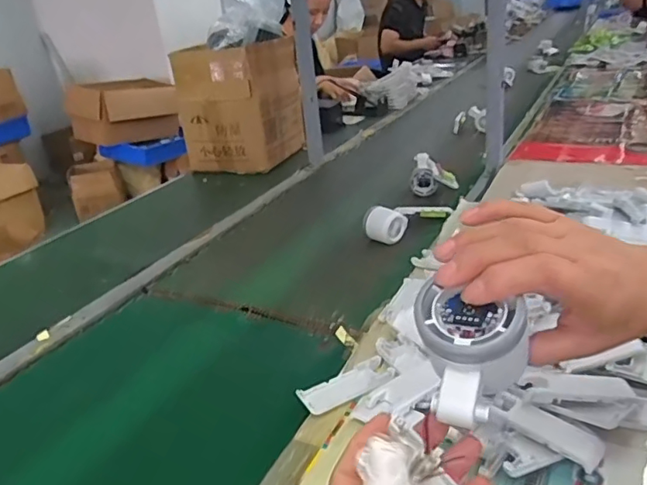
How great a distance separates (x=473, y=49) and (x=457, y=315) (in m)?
2.619

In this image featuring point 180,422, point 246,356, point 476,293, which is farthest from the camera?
point 246,356

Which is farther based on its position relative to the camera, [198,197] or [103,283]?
[198,197]

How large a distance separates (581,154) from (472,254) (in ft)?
3.411

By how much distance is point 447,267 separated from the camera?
30.8 centimetres

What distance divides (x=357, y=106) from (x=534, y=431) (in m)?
1.454

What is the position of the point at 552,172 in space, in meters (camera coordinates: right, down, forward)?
(0.469, -0.145, 1.138)

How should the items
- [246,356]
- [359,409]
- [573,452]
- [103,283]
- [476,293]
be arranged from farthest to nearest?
[103,283] → [246,356] → [359,409] → [573,452] → [476,293]

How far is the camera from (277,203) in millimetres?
1200

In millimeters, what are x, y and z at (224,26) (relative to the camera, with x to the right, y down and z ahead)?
(-242, -524, 1306)

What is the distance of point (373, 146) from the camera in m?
1.461

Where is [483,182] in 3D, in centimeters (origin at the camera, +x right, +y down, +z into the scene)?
(32.8, -12.5, 113.6)

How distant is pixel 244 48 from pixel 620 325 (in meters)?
1.079

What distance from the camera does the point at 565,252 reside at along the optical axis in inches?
11.96

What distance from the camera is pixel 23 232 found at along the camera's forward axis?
2.450m

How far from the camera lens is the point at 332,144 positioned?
1522 mm

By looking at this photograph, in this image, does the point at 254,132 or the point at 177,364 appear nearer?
the point at 177,364

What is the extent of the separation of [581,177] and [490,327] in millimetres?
937

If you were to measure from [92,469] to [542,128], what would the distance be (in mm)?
1255

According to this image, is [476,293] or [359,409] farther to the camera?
[359,409]

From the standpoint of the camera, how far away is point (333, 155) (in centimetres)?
141.5

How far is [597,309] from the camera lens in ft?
1.007

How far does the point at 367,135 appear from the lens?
5.187ft
